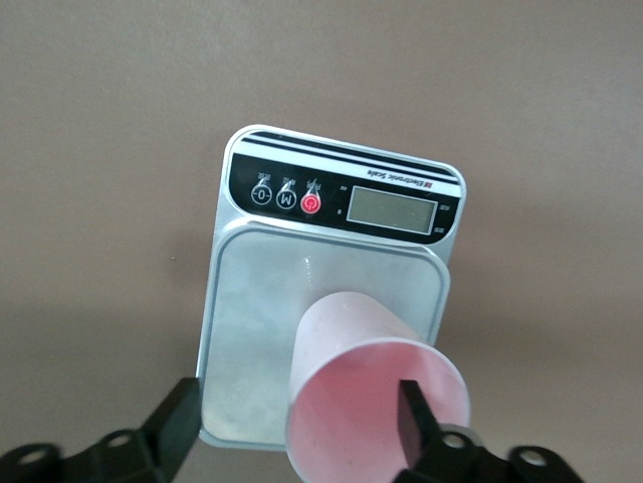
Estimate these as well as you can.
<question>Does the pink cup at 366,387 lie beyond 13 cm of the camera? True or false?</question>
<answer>True.</answer>
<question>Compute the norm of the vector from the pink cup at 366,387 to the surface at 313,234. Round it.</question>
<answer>9 cm.</answer>
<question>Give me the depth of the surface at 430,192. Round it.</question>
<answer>24 cm.</answer>
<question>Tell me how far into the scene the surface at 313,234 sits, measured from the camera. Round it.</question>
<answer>22 cm.</answer>
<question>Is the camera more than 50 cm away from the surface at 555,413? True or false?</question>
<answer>False.</answer>
